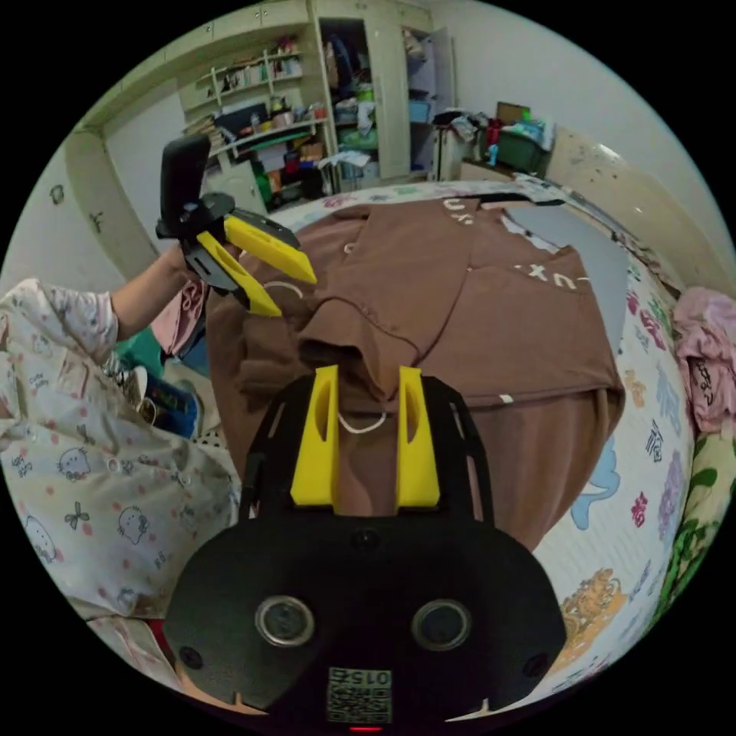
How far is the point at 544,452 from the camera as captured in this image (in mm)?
187

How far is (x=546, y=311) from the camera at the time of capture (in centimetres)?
28.2

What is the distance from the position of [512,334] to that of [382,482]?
26.0cm

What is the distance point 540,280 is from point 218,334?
2.040ft

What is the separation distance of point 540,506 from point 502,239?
1.785ft

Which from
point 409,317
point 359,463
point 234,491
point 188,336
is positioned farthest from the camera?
point 188,336

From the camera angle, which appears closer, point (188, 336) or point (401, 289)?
point (401, 289)

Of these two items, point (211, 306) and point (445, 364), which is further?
point (211, 306)

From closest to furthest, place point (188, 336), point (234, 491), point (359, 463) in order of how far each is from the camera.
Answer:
1. point (359, 463)
2. point (234, 491)
3. point (188, 336)

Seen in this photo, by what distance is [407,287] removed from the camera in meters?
0.322

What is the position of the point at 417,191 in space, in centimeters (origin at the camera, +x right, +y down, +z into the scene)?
(20.8, -72.4, 65.9)

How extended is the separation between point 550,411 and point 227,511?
584 mm

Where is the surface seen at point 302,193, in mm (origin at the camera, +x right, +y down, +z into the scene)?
(-790, -2309, 2123)

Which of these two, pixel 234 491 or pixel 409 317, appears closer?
pixel 409 317

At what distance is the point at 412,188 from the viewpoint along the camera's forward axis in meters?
0.687

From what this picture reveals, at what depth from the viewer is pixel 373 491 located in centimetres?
19.2

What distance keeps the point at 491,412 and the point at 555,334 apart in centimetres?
19.2

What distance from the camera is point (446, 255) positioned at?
367mm

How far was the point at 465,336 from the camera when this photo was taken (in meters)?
0.266

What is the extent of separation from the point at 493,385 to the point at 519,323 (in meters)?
0.126

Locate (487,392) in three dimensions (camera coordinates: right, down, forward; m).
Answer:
(0.141, 0.020, 0.227)

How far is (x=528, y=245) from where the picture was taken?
1.280 feet

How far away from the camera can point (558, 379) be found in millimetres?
223
